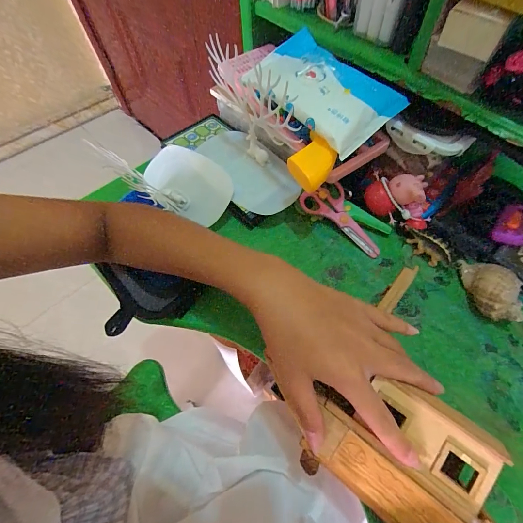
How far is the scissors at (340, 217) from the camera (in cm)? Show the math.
Opposite edges: (298, 197), (379, 253)
Real size parallel to the image plane: about 12.8 cm
Size in the image = sqrt((379 - 298)^2 + (253 - 197)^2) = 98 px
Focal length: about 300 px
Distance = focal length * real size / size in the image = 300 * 12.8 / 98 = 39.2 cm
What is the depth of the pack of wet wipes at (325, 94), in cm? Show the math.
Opposite edges: (279, 45), (376, 131)
Real size parallel to the image plane: about 15.1 cm
Size in the image = sqrt((376 - 279)^2 + (131 - 45)^2) = 130 px
Distance = focal length * real size / size in the image = 300 * 15.1 / 130 = 34.8 cm
